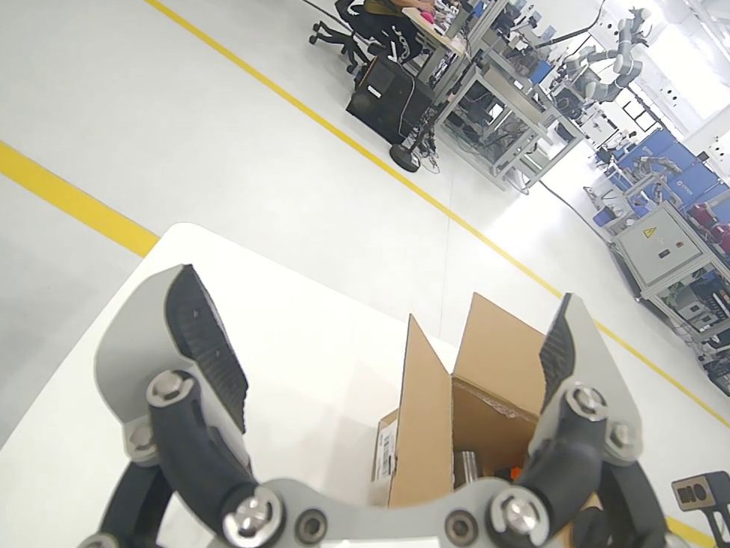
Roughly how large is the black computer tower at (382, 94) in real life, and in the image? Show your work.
Actual size ~ 48.9 cm
Edges: (362, 79), (418, 121)
Size in pixels = sqrt((418 - 362)**2 + (121 - 79)**2) = 70 px
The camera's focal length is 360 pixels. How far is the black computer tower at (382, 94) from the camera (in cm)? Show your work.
Depth = focal length * actual size / size in pixels = 360 * 48.9 / 70 = 251.5 cm
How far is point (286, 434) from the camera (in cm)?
45.0
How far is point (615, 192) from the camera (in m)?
5.983
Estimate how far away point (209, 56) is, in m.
2.009
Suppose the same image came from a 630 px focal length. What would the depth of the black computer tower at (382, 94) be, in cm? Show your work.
Depth = focal length * actual size / size in pixels = 630 * 48.9 / 70 = 440.1 cm
